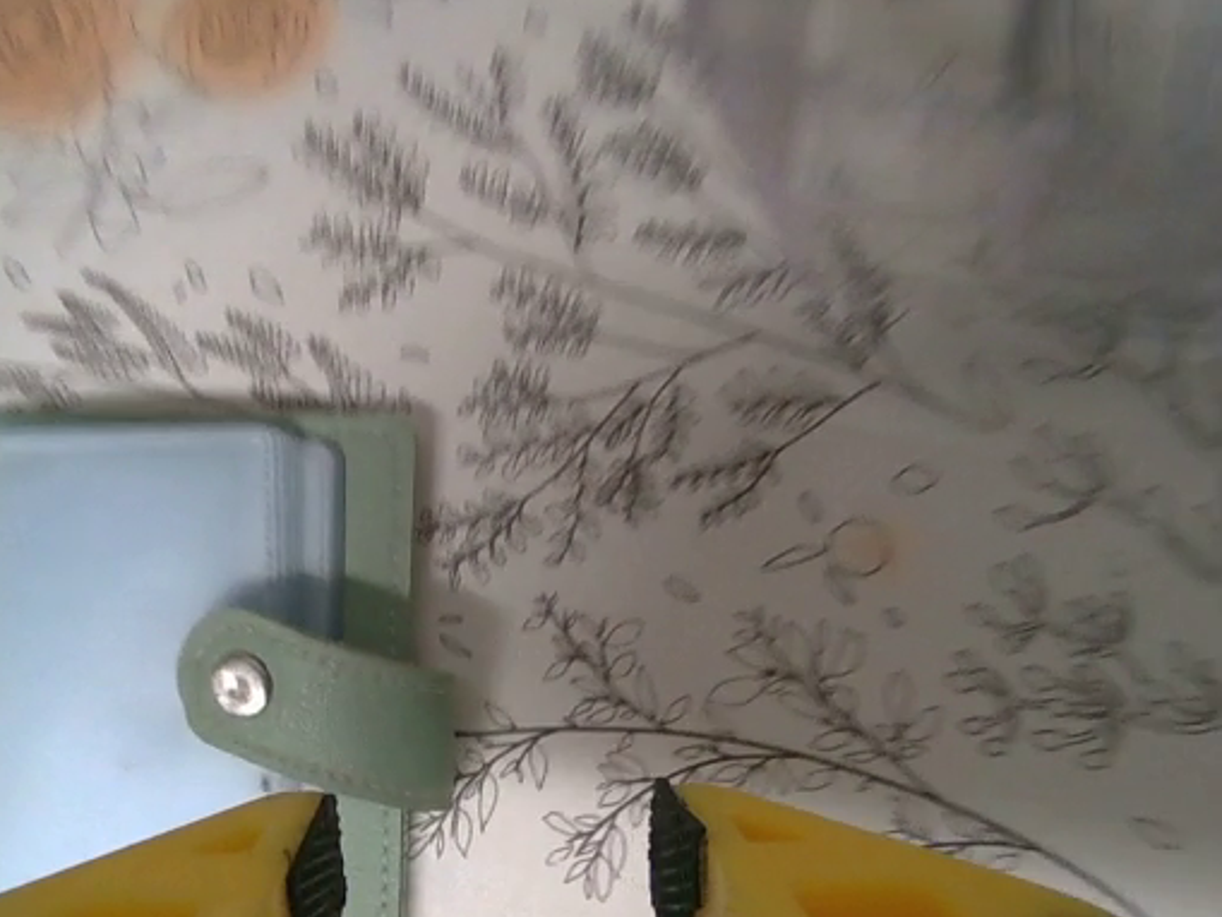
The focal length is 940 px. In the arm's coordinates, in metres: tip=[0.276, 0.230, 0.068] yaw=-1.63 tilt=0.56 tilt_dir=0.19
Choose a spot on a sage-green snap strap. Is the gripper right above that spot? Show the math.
Sage-green snap strap: pixel (310, 704)
Where the gripper would land: (547, 734)
Error right in the image ≈ -0.033 m
Error up in the image ≈ 0.007 m
Image right, in the arm's axes = (cos(yaw), sin(yaw)) = (cos(-1.63), sin(-1.63)) = (-0.059, -0.998)
Image up, in the arm's axes = (-sin(yaw), cos(yaw)) = (0.998, -0.059)
Move = error right * image right + error up * image up = -0.033 * (-0.059, -0.998) + 0.007 * (0.998, -0.059) = (0.009, 0.033) m
New position = tip + move = (0.276, 0.230) + (0.009, 0.033) = (0.285, 0.263) m
Distance to move = sqrt(0.009^2 + 0.033^2) = 0.034 m
Lined up (within 0.02 m)? 0.034 >= 0.02, so no
